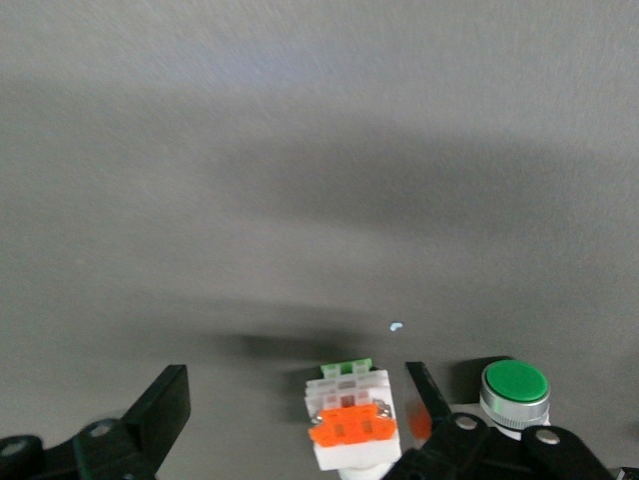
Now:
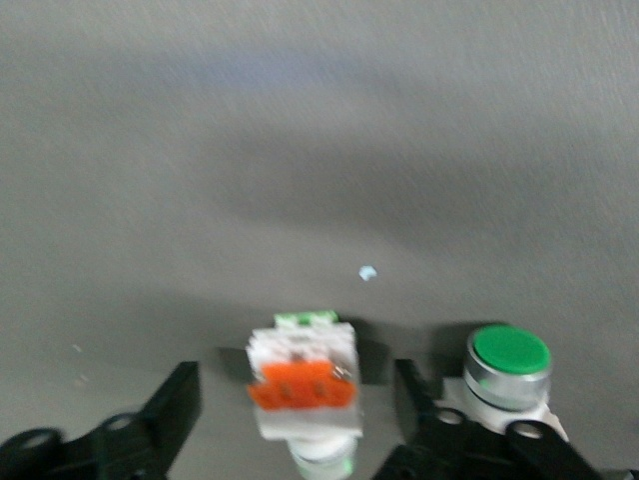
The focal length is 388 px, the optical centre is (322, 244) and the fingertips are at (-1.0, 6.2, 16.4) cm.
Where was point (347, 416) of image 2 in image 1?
[390, 447]
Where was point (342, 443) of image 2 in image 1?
[385, 468]
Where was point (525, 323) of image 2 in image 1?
[526, 356]
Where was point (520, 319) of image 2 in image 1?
[522, 354]
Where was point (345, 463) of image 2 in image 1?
out of view
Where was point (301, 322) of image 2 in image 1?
[344, 371]
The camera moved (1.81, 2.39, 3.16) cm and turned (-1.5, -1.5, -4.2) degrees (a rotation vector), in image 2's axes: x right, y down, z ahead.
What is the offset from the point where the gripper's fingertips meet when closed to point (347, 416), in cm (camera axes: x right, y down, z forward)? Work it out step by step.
Same point in image 1: (390, 447)
Lens distortion: small
With the camera's turn undone = (390, 447) rotated by (1.5, 1.5, 4.2) degrees = (385, 440)
Disparity in x = 385 - 347 = 38 px
Pixels from centre = 385 - 322 = 63 px
Depth = (focal length * move right - pixels from centre * move ahead) / disparity = (388 * 1.81 - 63 * 3.16) / 38 = (702.28 - 199.08) / 38 = 503.2 / 38 = 13.2 cm
Right of the camera = (x - centre x) * depth / focal length = (347 - 322) * 13.2 / 388 = 0.9 cm
Down from the camera = (y - centre y) * depth / focal length = (416 - 244) * 13.2 / 388 = 5.9 cm
From the fingertips = (right, down, depth) - fingertips = (0.9, 5.9, 13.2) - (-1.0, 6.2, 16.4) = (1.9, -0.3, -3.2) cm
Would closing now pinch that exact spot? maybe
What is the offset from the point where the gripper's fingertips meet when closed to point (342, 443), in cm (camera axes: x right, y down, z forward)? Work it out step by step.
Same point in image 1: (385, 468)
Lens distortion: small
With the camera's turn undone = (385, 468) rotated by (1.5, 1.5, 4.2) degrees = (378, 460)
Disparity in x = 378 - 342 = 36 px
Pixels from centre = 378 - 322 = 56 px
Depth = (focal length * move right - pixels from centre * move ahead) / disparity = (388 * 1.81 - 56 * 3.16) / 36 = (702.28 - 176.96) / 36 = 525.32 / 36 = 14.6 cm
Right of the camera = (x - centre x) * depth / focal length = (342 - 322) * 14.6 / 388 = 0.8 cm
Down from the camera = (y - centre y) * depth / focal length = (443 - 244) * 14.6 / 388 = 7.5 cm
From the fingertips = (right, down, depth) - fingertips = (0.8, 7.5, 14.6) - (-1.0, 6.2, 16.4) = (1.8, 1.3, -1.8) cm
Would closing now pinch that exact spot? maybe
